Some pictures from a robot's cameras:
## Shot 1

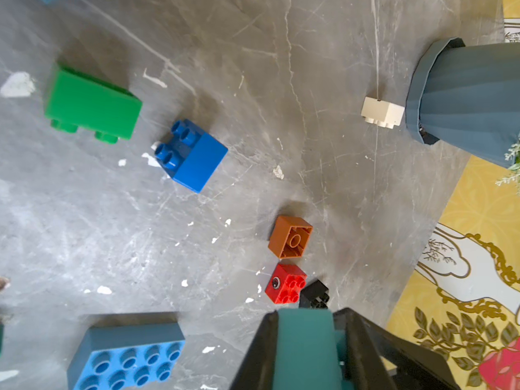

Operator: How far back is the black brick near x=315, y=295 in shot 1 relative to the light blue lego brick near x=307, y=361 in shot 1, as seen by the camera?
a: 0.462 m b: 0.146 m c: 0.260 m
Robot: c
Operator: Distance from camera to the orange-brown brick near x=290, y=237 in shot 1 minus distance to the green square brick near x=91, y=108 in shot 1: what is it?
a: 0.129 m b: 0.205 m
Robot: a
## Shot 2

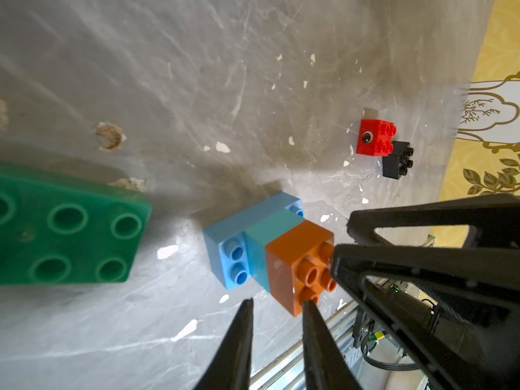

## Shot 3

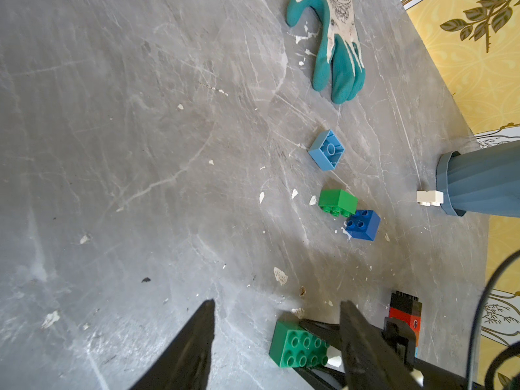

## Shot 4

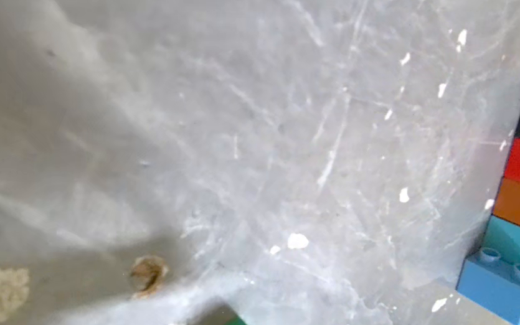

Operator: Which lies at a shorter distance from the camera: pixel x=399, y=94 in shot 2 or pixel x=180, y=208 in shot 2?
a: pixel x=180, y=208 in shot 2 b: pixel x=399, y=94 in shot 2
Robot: a
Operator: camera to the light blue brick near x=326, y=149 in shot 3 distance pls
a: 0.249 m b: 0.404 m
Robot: a
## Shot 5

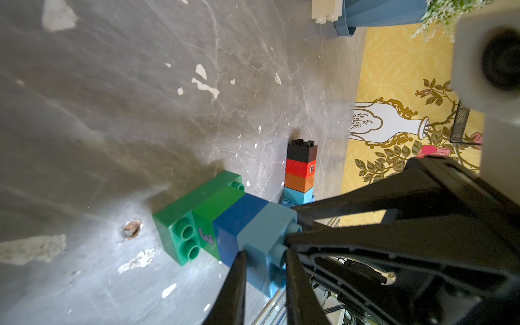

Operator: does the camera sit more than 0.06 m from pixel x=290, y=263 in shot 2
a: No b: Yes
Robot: b
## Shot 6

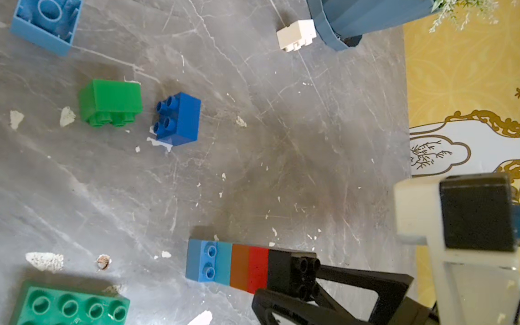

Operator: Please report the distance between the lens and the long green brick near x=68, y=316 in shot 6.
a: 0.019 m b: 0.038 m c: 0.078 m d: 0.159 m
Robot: d
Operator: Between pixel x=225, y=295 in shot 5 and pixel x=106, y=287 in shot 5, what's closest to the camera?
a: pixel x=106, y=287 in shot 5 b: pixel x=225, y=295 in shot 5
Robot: b
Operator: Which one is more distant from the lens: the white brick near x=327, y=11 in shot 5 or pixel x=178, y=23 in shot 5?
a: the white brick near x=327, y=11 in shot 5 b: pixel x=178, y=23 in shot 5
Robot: a
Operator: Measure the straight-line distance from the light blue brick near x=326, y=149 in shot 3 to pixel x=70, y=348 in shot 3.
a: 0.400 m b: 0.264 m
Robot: b
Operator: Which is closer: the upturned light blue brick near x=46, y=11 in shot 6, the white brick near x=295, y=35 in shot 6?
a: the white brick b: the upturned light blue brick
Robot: b
